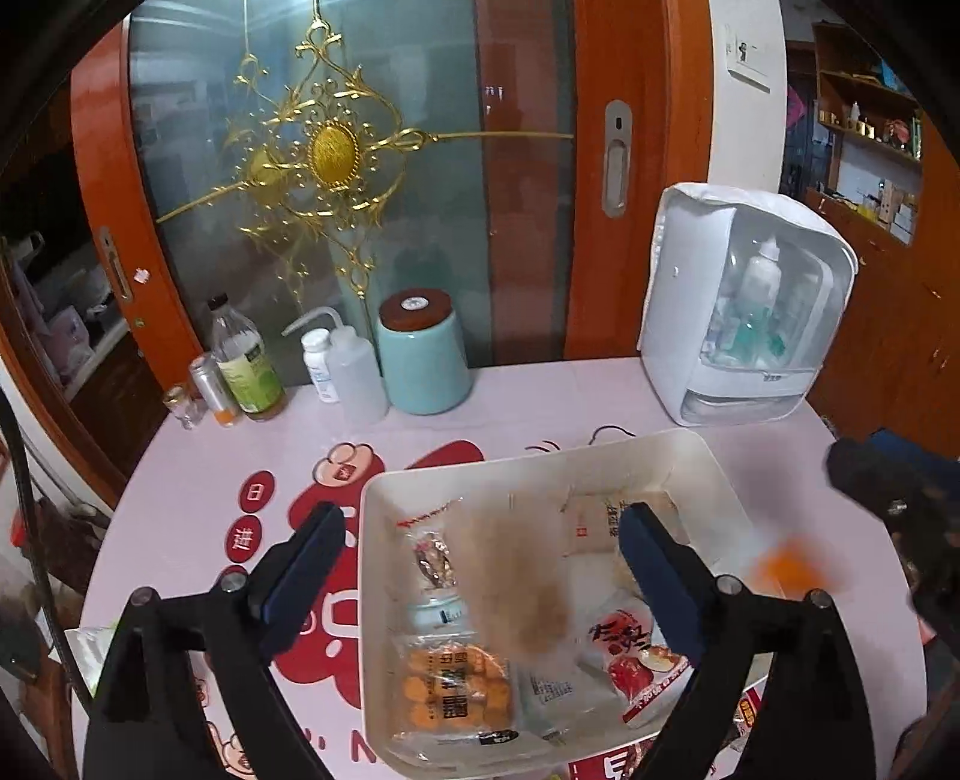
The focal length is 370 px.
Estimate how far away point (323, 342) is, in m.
0.44
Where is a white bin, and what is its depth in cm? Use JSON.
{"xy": [691, 450], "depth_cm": 31.5}
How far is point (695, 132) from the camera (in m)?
0.31
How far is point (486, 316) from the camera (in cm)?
54.4
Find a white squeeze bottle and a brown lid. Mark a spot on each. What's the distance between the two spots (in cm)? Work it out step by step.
White squeeze bottle: pixel (354, 375), depth: about 42.3 cm
Brown lid: pixel (416, 314), depth: about 40.7 cm
Offset in the image plane: about 10.2 cm
Depth offset = 42.3 - 40.7 = 1.6 cm
Straight-line distance = sqrt(offset in the image plane^2 + depth offset^2) = sqrt(10.2^2 + 1.6^2) = 10.3 cm
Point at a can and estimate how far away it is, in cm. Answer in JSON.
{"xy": [207, 381], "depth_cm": 42.4}
